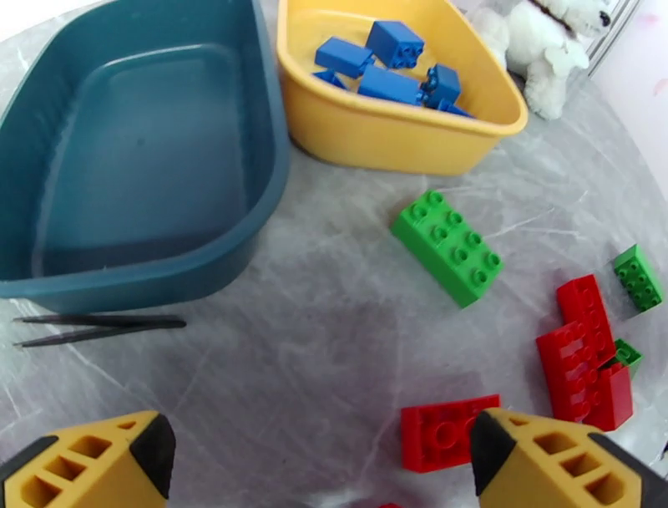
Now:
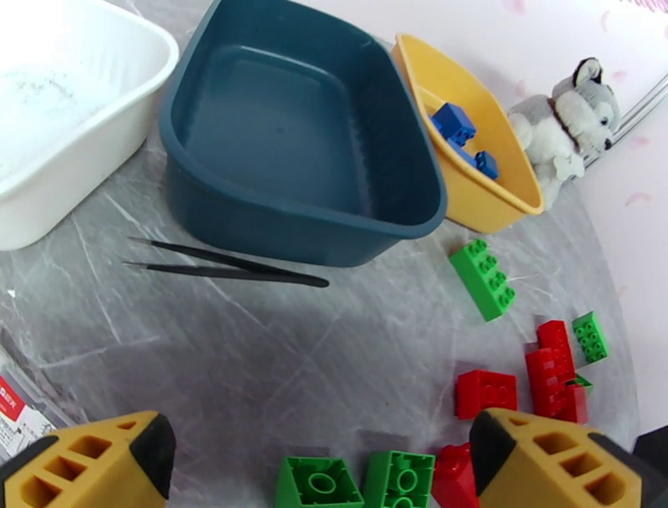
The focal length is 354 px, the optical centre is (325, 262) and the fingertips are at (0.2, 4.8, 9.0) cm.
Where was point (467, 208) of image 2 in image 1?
[409, 152]
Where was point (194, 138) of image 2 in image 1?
[51, 196]
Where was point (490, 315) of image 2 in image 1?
[465, 299]
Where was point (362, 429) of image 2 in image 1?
[251, 494]
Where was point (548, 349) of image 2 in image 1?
[566, 328]
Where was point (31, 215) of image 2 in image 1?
out of view
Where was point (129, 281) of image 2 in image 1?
[17, 361]
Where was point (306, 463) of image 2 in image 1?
out of view
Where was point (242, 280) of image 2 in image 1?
[98, 339]
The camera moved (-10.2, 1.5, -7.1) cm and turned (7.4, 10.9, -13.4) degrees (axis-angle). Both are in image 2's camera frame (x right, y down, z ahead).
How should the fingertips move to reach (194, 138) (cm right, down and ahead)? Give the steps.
Match in image 1: (51, 196)
Lens distortion: too large to triangulate
Estimated depth ~ 21.0 cm
Right of the camera ~ -8.7 cm
Down from the camera ~ -8.1 cm
From the fingertips = (right, down, depth) - fingertips = (-8.7, -8.1, 21.0) - (0.2, 4.8, 9.0) = (-8.9, -12.9, 12.0) cm
Between the fingers? no
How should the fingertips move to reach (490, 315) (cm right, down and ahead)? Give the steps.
Match in image 1: (465, 299)
Lens distortion: too large to triangulate
Estimated depth ~ 26.0 cm
Right of the camera ~ 13.4 cm
Down from the camera ~ 4.3 cm
From the fingertips = (right, down, depth) - fingertips = (13.4, 4.3, 26.0) - (0.2, 4.8, 9.0) = (13.2, -0.5, 17.0) cm
Between the fingers? no
